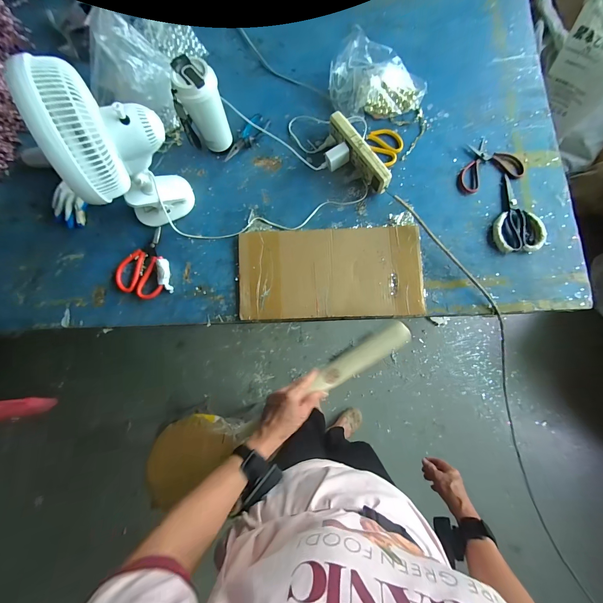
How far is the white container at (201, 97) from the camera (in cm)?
63.6
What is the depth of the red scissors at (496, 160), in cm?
68.0
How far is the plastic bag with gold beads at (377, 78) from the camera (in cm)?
70.5
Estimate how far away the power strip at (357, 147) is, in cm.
67.1
